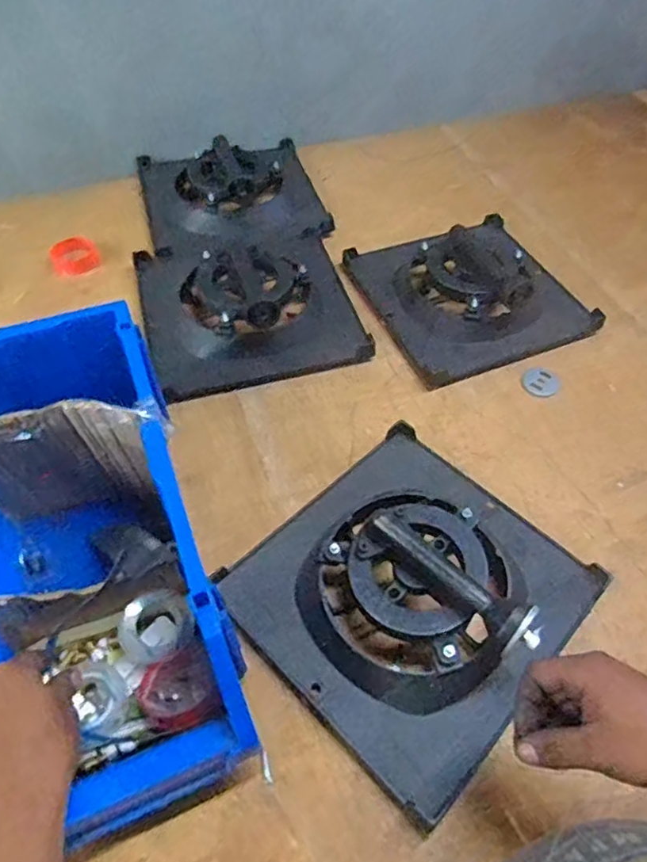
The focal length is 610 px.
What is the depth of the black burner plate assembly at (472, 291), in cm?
93.9
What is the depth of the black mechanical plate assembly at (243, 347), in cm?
88.9
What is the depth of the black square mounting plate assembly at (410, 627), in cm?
61.1
